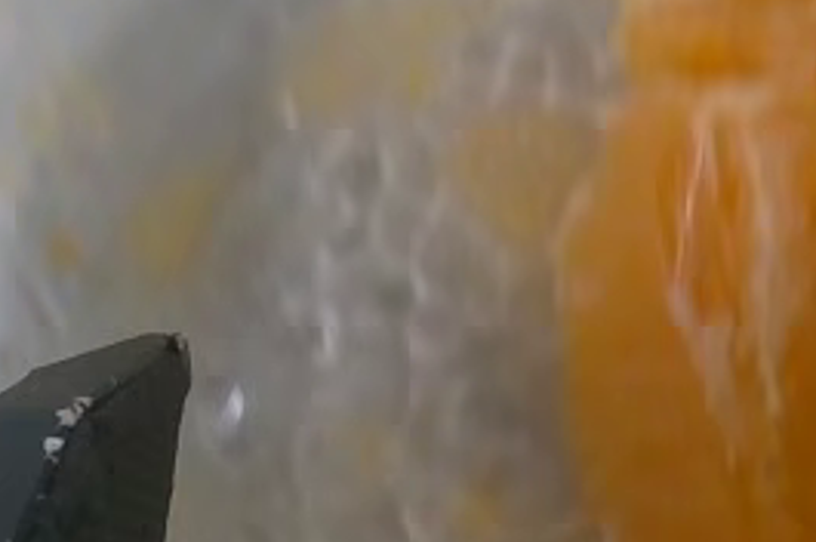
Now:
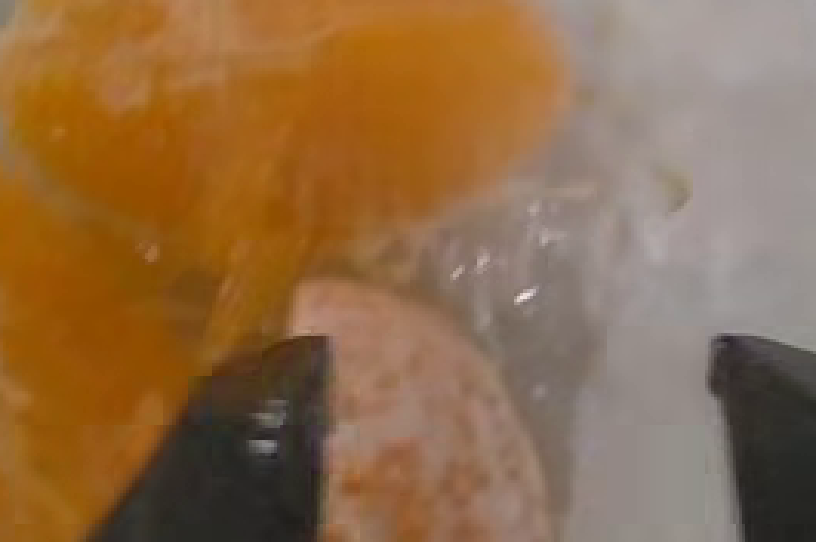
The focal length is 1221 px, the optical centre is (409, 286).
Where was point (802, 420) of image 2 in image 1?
on the gripper
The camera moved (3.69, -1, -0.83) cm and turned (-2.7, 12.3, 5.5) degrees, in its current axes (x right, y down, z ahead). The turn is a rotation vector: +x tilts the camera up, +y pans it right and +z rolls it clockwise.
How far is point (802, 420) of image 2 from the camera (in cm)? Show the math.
Same point in image 1: it moves with the camera, so can't triangulate
Depth by eye ≈ 8.3 cm
